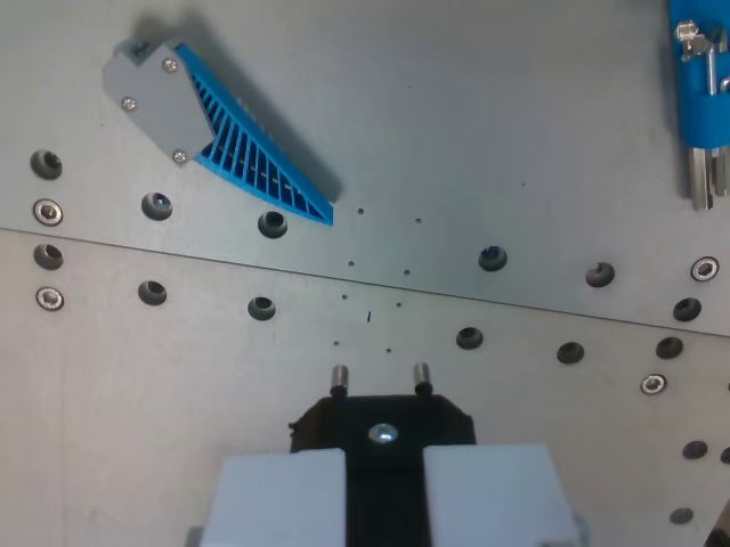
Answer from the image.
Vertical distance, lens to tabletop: 0.399 meters.
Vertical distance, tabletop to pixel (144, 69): 0.040 meters.
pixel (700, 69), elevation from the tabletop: 0.024 meters.
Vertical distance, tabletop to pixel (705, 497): 0.000 meters.
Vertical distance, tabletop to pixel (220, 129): 0.032 meters.
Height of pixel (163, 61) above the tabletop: 0.040 meters.
